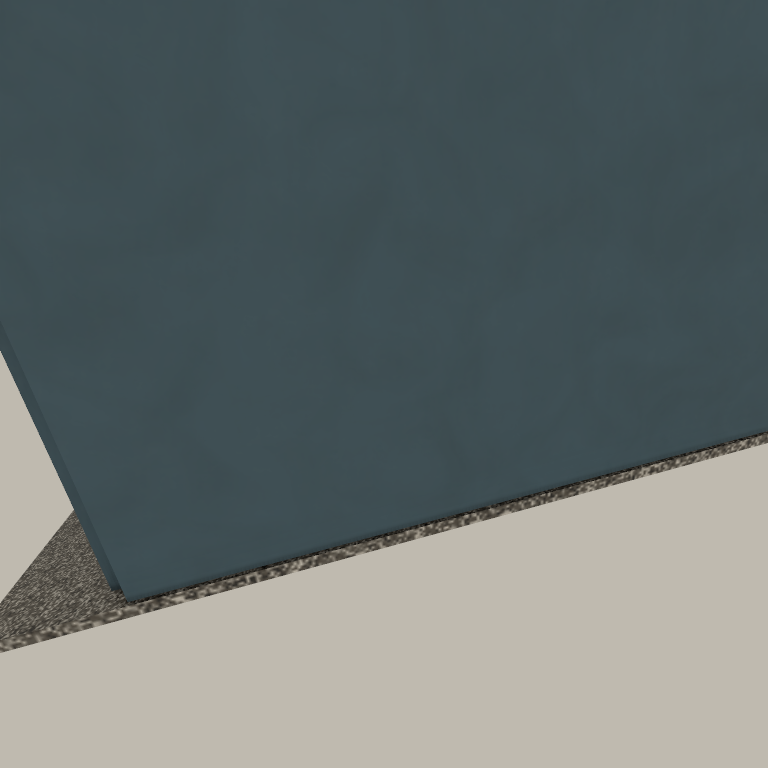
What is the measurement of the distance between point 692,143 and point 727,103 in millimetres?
164

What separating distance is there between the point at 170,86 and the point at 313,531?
1.417 meters

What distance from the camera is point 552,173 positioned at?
1.346 m

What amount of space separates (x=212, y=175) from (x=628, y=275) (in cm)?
141.5

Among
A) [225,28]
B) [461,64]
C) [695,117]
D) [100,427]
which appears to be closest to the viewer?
[225,28]

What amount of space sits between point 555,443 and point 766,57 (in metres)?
1.466

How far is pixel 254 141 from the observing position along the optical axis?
44.81 inches

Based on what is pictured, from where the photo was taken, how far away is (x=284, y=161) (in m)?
1.169

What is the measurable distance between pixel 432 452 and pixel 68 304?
1.223 meters

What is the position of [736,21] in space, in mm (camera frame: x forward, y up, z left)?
(1329, 1146, -1114)

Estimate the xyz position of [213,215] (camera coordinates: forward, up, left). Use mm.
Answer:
(1170, 469, 475)

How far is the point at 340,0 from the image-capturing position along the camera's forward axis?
108.5 centimetres

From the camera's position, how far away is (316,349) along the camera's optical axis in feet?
4.432

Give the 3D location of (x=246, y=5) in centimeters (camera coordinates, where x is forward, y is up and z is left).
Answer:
(104.6, 94.2, 34.2)

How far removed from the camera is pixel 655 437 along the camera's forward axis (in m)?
1.794

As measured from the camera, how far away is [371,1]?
43.33 inches

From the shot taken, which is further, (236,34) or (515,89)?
(515,89)

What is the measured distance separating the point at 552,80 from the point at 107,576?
2.213m

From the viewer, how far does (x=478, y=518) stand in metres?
1.688

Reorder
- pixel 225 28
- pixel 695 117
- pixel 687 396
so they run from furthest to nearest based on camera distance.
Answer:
pixel 687 396 → pixel 695 117 → pixel 225 28

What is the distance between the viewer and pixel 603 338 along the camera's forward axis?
1582 mm

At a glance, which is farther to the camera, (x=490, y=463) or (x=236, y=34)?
(x=490, y=463)

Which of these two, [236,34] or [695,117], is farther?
[695,117]
